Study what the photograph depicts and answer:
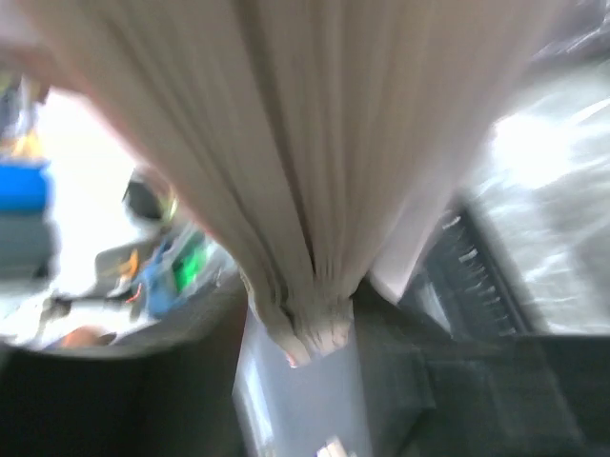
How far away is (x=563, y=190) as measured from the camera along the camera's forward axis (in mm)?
319

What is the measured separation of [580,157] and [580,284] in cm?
10.6

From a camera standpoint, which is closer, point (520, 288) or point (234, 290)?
point (234, 290)

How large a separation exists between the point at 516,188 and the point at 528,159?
0.091 ft

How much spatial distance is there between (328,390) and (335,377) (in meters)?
0.03

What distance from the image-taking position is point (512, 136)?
351 millimetres

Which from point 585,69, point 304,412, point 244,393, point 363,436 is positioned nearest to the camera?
point 585,69

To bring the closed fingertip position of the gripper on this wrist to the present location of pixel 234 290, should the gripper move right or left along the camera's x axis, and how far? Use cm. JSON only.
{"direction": "left", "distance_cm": 2.0}

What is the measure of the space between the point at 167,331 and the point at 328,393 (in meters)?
0.50

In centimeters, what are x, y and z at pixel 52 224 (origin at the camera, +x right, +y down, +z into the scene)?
(-142.6, -1.2, 203.7)

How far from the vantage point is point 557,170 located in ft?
1.06

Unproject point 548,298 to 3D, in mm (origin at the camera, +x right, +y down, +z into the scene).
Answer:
(210, 64, 329)

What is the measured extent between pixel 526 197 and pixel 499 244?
0.165 ft

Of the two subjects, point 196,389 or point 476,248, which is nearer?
point 196,389

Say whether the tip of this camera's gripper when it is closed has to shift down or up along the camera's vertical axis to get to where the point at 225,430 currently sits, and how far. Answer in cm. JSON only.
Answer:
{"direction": "down", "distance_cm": 4.5}

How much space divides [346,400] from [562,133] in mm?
400

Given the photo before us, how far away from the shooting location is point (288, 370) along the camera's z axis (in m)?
0.60

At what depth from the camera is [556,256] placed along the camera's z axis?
0.32 metres

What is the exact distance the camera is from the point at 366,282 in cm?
11.7

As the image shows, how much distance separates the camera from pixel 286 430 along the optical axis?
599mm

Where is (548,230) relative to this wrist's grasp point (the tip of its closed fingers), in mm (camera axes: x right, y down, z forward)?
(214, -14, 179)

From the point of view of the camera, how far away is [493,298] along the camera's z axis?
1.199 ft

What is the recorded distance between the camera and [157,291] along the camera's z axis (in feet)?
3.15

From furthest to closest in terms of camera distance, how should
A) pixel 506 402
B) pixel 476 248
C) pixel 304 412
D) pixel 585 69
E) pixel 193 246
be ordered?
pixel 193 246 > pixel 304 412 > pixel 476 248 > pixel 585 69 > pixel 506 402

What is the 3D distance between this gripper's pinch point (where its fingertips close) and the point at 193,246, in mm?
772

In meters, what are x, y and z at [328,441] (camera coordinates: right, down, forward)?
(0.022, 0.301, 0.520)

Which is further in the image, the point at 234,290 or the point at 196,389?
the point at 234,290
